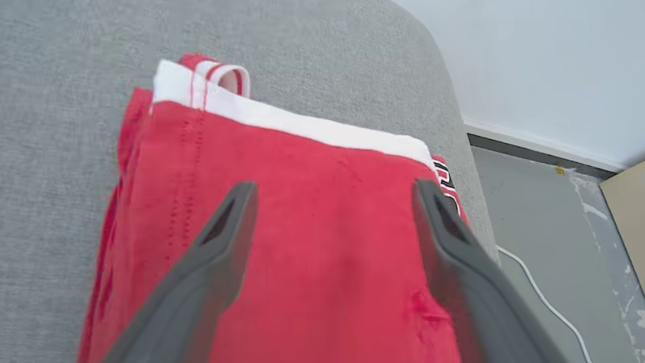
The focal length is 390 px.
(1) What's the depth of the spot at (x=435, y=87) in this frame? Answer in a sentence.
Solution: Looking through the camera, the spot at (x=435, y=87) is about 0.354 m away.
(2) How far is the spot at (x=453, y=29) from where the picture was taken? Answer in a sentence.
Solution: The camera is separated from the spot at (x=453, y=29) by 0.585 m.
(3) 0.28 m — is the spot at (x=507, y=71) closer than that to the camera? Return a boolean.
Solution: false
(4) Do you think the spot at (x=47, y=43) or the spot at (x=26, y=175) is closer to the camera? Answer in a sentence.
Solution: Of the spot at (x=26, y=175) and the spot at (x=47, y=43), the one nearer the lens is the spot at (x=26, y=175).
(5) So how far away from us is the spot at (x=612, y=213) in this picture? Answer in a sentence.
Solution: The range from the camera to the spot at (x=612, y=213) is 0.968 m.
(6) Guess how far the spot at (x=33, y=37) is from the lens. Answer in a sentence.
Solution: From the viewpoint of this photo, the spot at (x=33, y=37) is 0.206 m away.
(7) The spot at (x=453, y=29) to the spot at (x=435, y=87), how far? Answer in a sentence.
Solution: The distance separating the spot at (x=453, y=29) and the spot at (x=435, y=87) is roughly 0.292 m.
